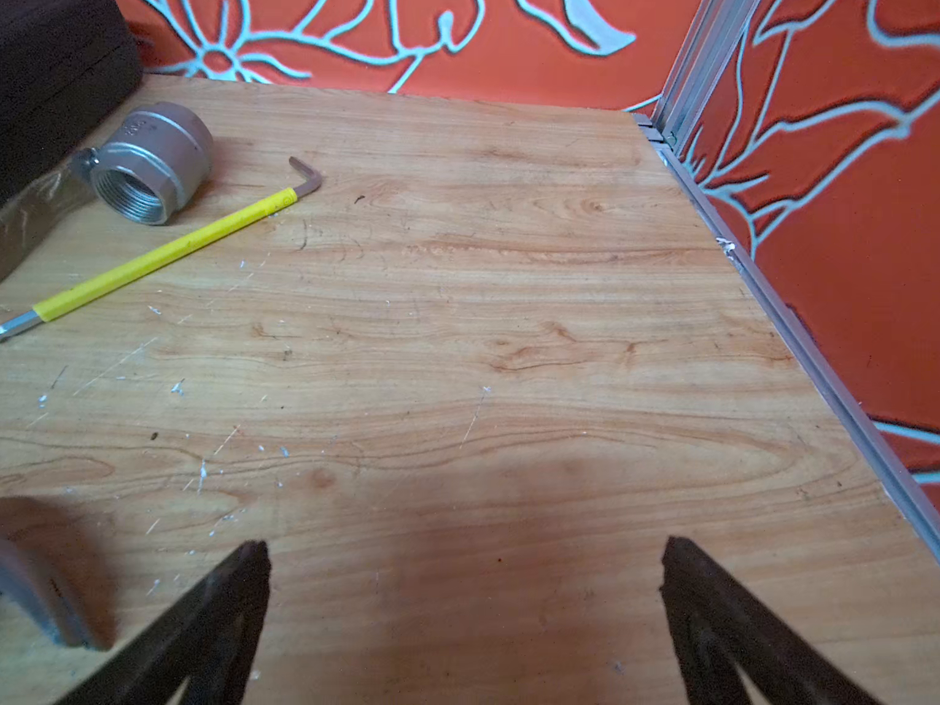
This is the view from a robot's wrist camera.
### how far from the black case @ [14, 58] are the gripper tips right now
[m] Number only.
0.352

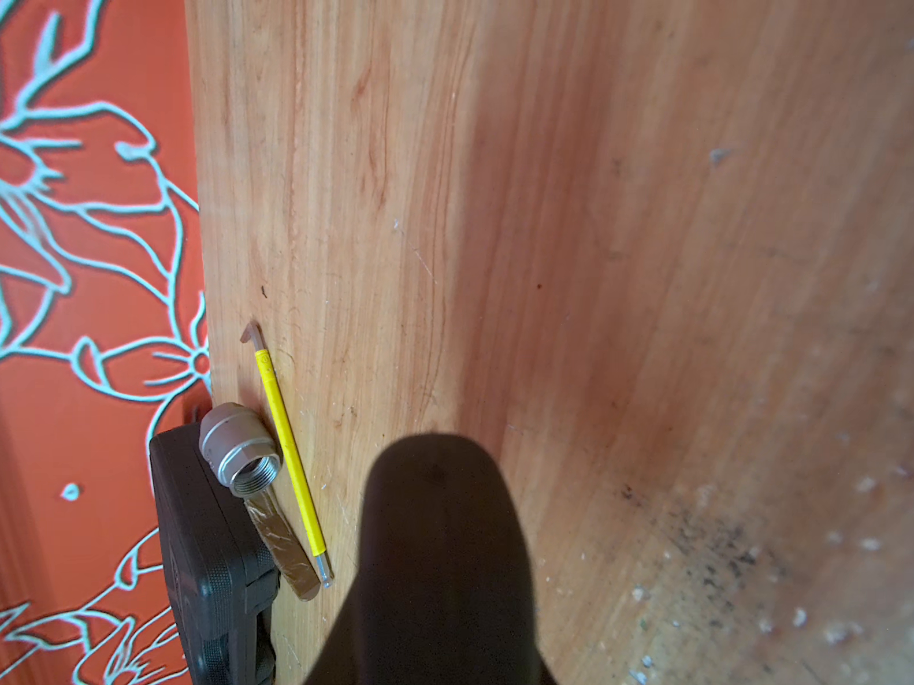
### how far from the yellow pencil @ [251, 335] are the gripper tips right now
[m] Number only.
0.261

